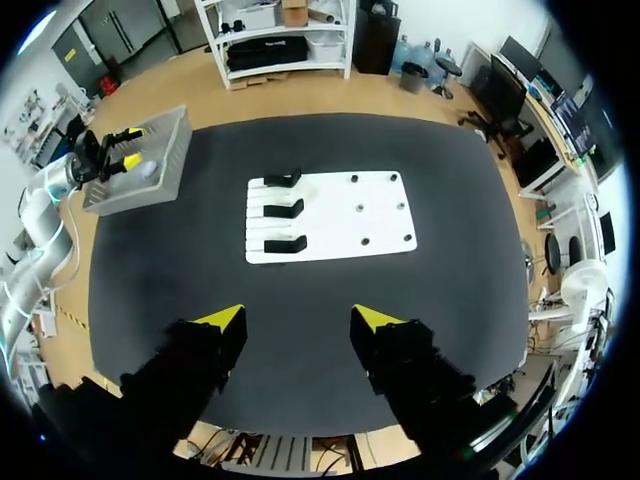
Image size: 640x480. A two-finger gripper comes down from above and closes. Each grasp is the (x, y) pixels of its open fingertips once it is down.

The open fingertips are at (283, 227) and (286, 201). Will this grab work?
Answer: Yes

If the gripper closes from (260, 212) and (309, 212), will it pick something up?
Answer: Yes

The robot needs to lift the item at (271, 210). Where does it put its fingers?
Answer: [[284, 203], [285, 225]]

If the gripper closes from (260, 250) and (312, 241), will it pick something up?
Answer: Yes

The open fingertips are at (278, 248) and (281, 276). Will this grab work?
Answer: No

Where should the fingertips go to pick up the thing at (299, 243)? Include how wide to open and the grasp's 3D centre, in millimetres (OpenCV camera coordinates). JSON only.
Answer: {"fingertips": [[286, 236], [287, 261]], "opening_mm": 40, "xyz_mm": [-32, 25, 336]}

